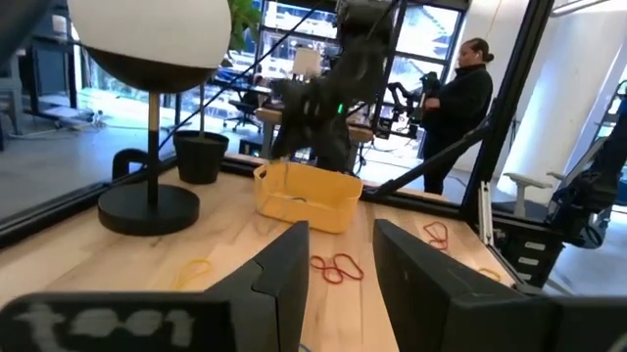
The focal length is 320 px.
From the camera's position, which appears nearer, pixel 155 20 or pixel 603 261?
pixel 155 20

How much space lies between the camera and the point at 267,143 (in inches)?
90.05

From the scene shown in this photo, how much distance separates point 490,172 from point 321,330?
58.5cm

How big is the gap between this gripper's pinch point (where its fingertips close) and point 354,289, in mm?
361

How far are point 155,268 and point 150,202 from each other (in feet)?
0.484

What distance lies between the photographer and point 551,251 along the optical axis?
77.1 centimetres

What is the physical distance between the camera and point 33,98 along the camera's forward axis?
3419mm

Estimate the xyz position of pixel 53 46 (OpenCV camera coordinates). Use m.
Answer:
(-2.954, -1.501, 3.535)

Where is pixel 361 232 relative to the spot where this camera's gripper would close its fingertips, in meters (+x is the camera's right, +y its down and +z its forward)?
(0.080, 0.084, 0.511)

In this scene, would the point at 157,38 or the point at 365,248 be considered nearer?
the point at 157,38

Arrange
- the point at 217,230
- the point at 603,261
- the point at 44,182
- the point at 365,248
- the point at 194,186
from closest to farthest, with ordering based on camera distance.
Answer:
the point at 217,230, the point at 365,248, the point at 194,186, the point at 44,182, the point at 603,261

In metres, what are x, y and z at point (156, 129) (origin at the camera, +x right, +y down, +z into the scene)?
(-0.245, -0.077, 0.485)

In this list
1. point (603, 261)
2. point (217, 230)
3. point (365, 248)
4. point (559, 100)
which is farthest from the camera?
point (559, 100)

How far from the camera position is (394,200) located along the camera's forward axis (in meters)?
0.789

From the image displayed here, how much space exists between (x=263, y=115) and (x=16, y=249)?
1.919m

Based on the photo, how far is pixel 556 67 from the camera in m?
3.347

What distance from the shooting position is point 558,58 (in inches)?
131.80

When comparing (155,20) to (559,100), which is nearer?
(155,20)

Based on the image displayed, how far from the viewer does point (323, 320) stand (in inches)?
14.78

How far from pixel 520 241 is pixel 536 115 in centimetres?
345.5

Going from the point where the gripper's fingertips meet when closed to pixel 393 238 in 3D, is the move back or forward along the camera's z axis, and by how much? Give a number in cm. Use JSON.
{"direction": "back", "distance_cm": 2.0}

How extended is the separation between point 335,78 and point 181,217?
316 millimetres

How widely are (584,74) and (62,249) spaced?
4.299 meters

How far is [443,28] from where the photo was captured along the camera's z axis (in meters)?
4.103

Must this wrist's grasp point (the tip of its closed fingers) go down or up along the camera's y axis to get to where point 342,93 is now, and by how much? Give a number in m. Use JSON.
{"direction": "up", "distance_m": 0.138}

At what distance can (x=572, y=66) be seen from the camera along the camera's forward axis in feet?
10.664

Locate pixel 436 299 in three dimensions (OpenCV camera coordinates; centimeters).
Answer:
(2.5, 2.5, 6.5)
